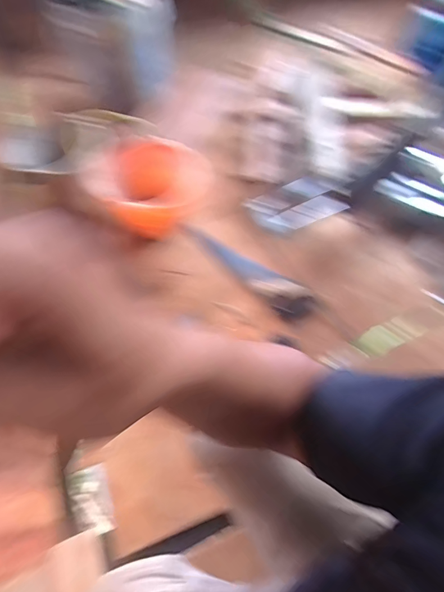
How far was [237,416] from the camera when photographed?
25.5cm

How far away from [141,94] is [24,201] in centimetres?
56.7

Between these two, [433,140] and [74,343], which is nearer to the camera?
[74,343]

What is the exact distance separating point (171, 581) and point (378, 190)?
40.68 inches

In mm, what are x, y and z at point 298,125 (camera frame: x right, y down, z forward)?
(242, -539, 1098)

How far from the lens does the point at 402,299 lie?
95.8 cm

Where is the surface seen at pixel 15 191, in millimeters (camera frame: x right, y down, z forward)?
(-633, -320, 1066)

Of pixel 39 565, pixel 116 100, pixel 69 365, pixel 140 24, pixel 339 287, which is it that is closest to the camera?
pixel 69 365

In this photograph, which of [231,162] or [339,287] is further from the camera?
[231,162]

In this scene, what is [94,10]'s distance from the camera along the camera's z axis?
3.789 feet

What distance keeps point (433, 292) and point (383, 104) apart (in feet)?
2.919

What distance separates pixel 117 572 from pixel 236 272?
71.5 centimetres

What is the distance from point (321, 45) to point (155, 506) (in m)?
2.212

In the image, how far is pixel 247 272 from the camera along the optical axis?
1.003 meters

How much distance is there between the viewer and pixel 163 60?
1.165 m

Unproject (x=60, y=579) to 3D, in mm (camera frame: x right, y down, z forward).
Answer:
(-288, 505, 619)

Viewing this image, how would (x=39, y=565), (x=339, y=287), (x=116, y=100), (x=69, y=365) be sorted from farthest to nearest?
(x=116, y=100) > (x=339, y=287) > (x=39, y=565) > (x=69, y=365)

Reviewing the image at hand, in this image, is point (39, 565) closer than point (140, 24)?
Yes

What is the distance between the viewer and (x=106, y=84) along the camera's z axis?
1273 mm

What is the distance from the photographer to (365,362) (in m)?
0.933

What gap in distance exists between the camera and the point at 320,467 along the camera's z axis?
0.290 m

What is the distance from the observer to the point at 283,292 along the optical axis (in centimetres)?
96.5

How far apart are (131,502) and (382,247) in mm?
933
